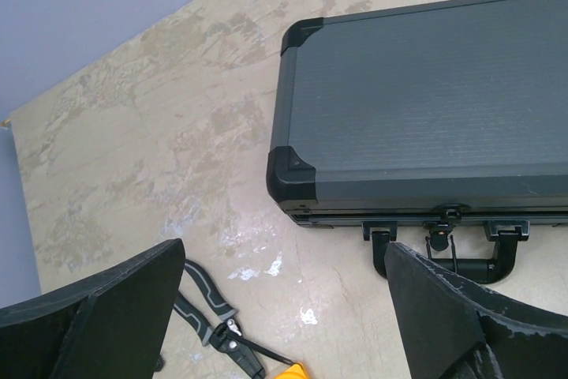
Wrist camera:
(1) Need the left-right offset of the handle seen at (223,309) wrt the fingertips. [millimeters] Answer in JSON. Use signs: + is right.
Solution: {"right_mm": -84}
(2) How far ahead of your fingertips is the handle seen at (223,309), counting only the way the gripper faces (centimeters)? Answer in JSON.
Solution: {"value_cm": 8.3}
